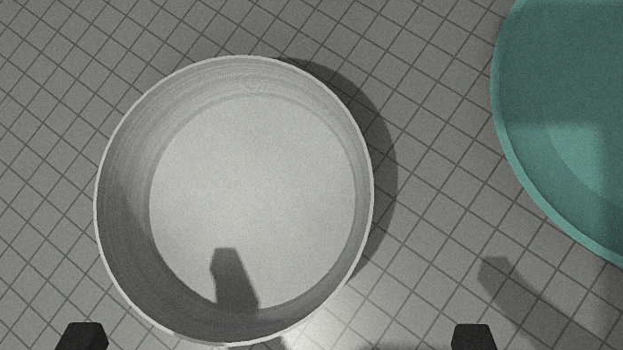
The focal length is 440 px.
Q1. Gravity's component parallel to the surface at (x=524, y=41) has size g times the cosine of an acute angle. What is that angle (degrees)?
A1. 60 degrees

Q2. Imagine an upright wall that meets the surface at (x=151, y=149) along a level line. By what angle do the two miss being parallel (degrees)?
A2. 23 degrees

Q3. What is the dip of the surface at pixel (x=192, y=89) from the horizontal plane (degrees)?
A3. 75 degrees

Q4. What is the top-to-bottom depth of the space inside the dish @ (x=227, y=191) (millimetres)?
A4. 27 millimetres

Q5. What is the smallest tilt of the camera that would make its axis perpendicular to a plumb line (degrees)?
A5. 78 degrees

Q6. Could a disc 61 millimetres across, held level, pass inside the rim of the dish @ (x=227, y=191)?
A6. Yes

